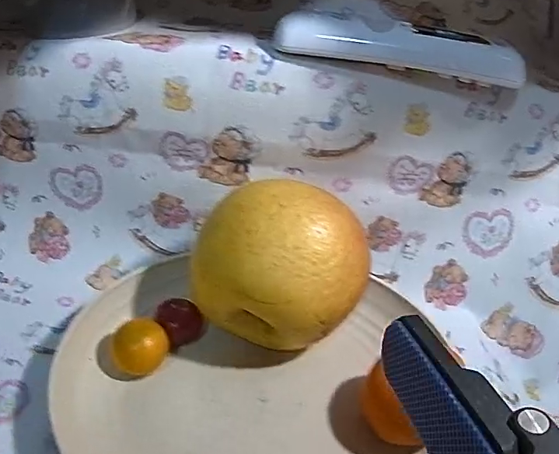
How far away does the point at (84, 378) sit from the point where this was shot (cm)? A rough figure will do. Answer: 21 centimeters.
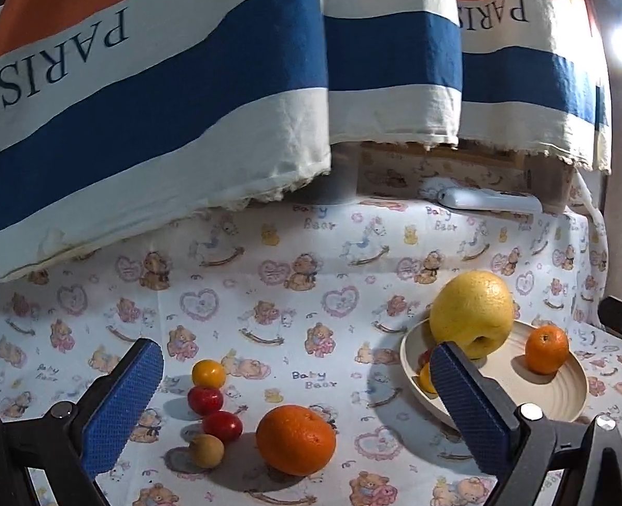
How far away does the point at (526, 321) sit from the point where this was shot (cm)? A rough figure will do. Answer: 36 centimeters.
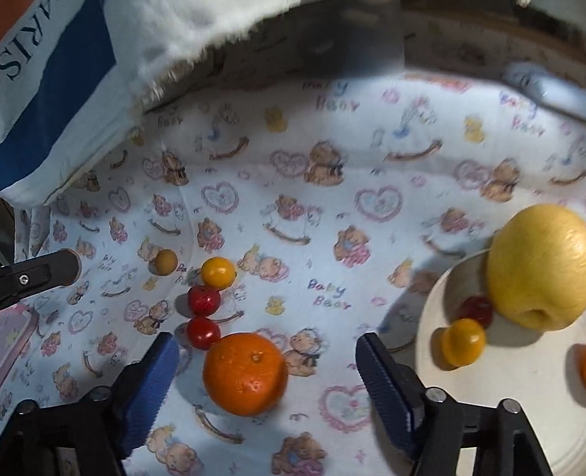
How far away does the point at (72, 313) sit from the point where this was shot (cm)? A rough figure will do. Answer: 23 centimeters.
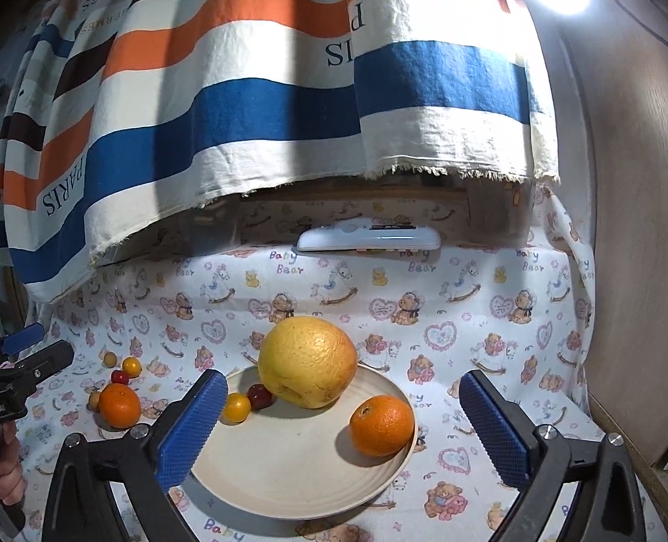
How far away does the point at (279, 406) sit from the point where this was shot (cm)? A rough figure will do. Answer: 25 centimeters.
